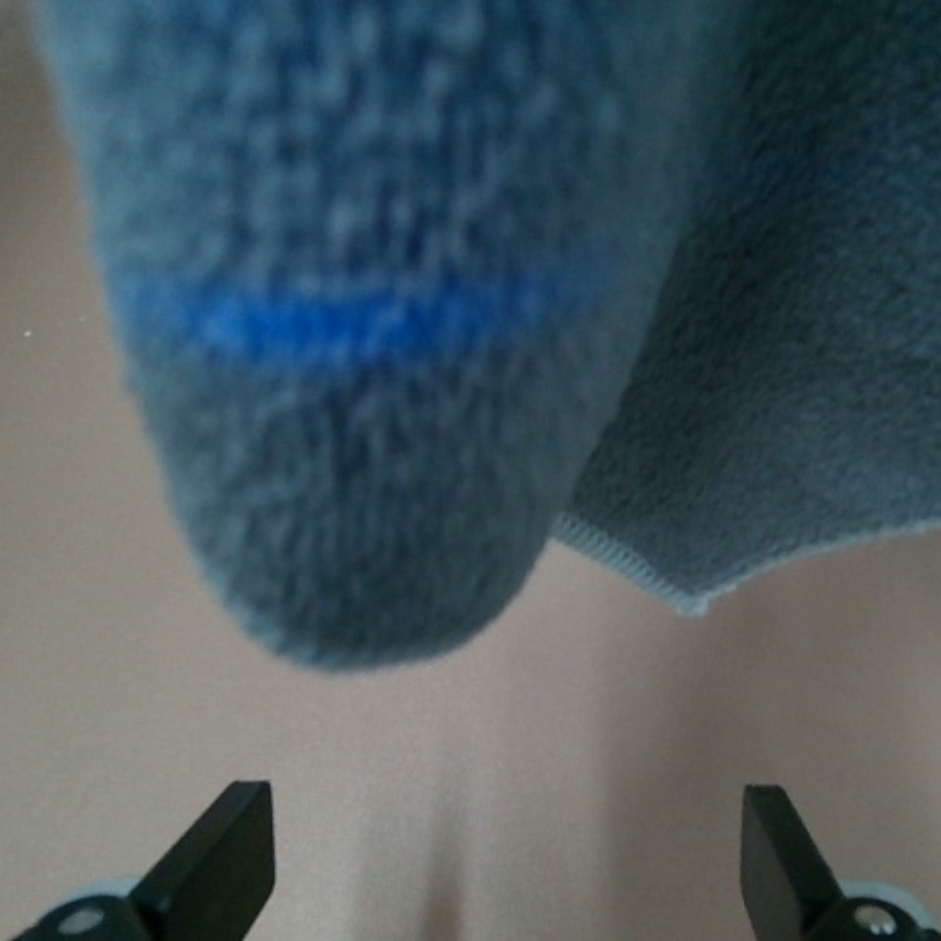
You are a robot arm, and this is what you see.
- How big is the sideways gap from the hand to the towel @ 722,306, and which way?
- 1.4 inches to the right.
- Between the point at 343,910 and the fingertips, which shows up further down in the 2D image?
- The point at 343,910.
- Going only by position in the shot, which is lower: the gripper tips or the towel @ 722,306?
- The gripper tips.
